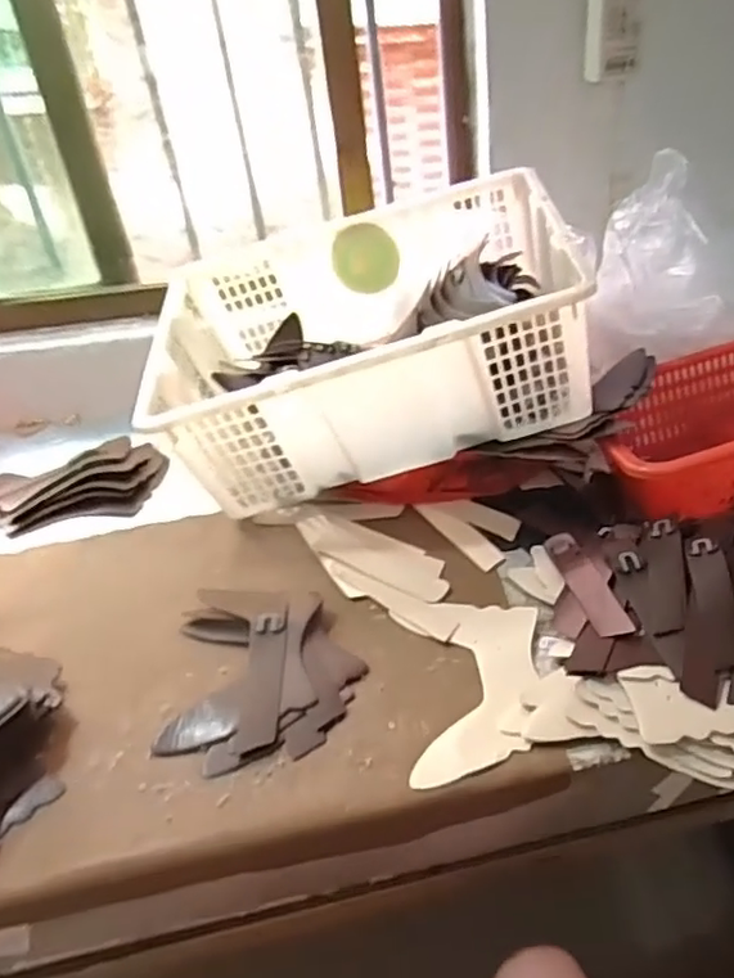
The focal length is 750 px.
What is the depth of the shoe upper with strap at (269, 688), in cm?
67.9
